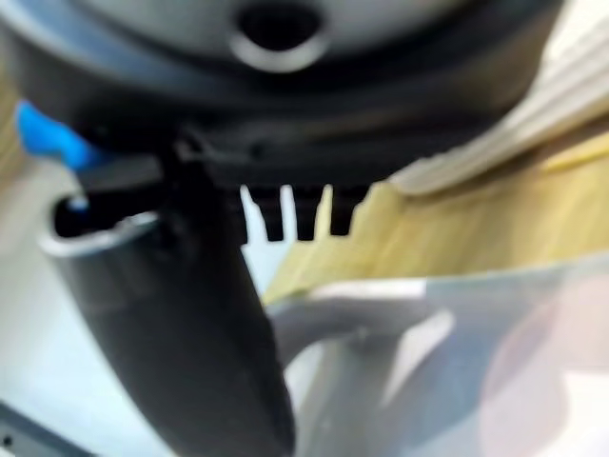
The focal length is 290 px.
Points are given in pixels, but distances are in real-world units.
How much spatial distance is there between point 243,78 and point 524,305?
0.370 ft

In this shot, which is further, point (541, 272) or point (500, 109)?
point (541, 272)

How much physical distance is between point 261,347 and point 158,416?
27 mm

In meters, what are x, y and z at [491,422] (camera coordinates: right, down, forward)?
(0.062, 0.061, 0.094)

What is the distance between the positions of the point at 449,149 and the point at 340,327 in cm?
10.0

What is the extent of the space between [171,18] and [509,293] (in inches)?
4.84

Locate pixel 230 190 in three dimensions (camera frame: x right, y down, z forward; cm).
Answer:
(-2.4, -1.6, 9.7)

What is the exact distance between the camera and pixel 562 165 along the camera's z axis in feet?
0.389

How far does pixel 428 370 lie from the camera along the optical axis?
0.401 ft

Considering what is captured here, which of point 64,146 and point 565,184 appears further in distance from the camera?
point 565,184

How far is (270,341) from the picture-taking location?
0.241 feet

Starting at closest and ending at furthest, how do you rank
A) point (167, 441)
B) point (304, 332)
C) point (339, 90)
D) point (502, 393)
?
point (339, 90) → point (167, 441) → point (502, 393) → point (304, 332)

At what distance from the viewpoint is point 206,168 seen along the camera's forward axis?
0.057 metres

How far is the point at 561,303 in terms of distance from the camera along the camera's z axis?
8.9 cm

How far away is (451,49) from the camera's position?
0.043 metres

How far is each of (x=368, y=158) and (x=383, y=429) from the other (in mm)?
121

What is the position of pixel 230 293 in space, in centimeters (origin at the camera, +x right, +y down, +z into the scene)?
(-1.5, 1.2, 6.0)

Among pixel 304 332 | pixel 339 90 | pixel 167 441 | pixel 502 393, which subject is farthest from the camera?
pixel 304 332

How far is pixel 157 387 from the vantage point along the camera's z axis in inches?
2.37

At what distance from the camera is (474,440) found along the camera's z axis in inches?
3.77

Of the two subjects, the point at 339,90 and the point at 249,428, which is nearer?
the point at 339,90

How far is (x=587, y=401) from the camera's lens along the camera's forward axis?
0.073m

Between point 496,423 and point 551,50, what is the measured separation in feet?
0.453
